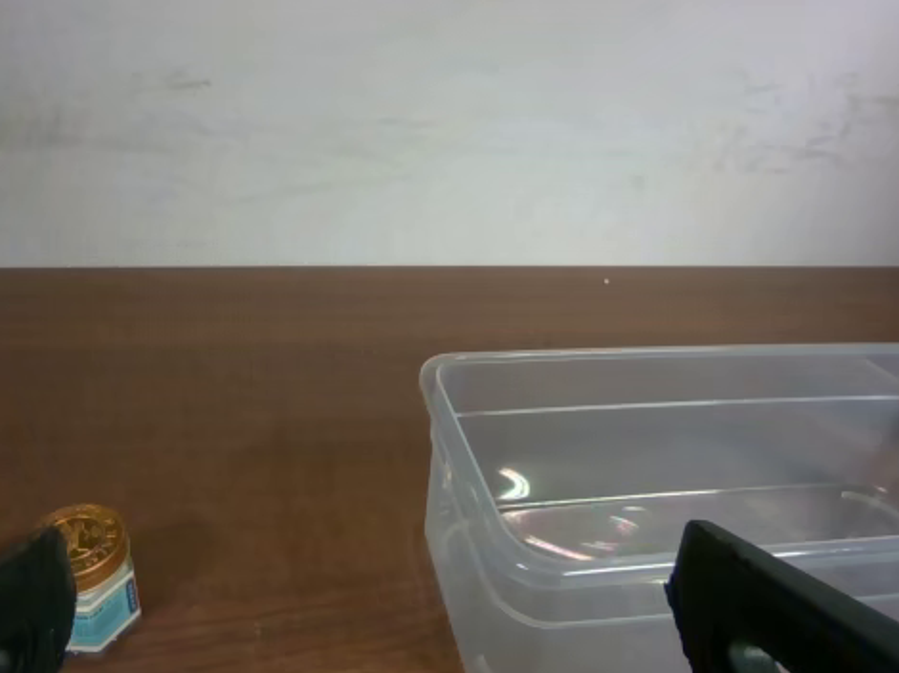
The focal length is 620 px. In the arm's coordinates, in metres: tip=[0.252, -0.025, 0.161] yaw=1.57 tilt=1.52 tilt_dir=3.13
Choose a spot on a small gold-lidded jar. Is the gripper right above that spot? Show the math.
Small gold-lidded jar: pixel (90, 524)
Where the gripper would land: below the image
Gap right in the image ≈ -0.106 m
Gap up in the image ≈ 0.115 m
Image right, in the arm's axes = (cos(yaw), sin(yaw)) = (cos(1.57), sin(1.57)) = (0.001, 1.000)
Image up, in the arm's axes = (-sin(yaw), cos(yaw)) = (-1.000, 0.001)
Move = gap right × image right + gap up × image up = -0.106 × (0.001, 1.000) + 0.115 × (-1.000, 0.001) = (-0.115, -0.106) m
Target = tip + move = (0.252, -0.025) + (-0.115, -0.106) = (0.137, -0.131) m
Distance to move = √((-0.115)² + (-0.106)²) = 0.156 m
Lined up (within 0.02 m)? 0.156 ≥ 0.02, so no
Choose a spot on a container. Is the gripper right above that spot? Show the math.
Container: pixel (603, 444)
Where the gripper would land: below the image
Gap right in the image ≈ 0.132 m
Gap up in the image ≈ 0.196 m
Image right, in the arm's axes = (cos(yaw), sin(yaw)) = (cos(1.57), sin(1.57)) = (0.001, 1.000)
Image up, in the arm's axes = (-sin(yaw), cos(yaw)) = (-1.000, 0.001)
Move = gap right × image right + gap up × image up = 0.132 × (0.001, 1.000) + 0.196 × (-1.000, 0.001) = (-0.196, 0.132) m
Target = tip + move = (0.252, -0.025) + (-0.196, 0.132) = (0.056, 0.107) m
Distance to move = √((-0.196)² + 0.132²) = 0.236 m
Lined up (within 0.02 m)? 0.236 ≥ 0.02, so no
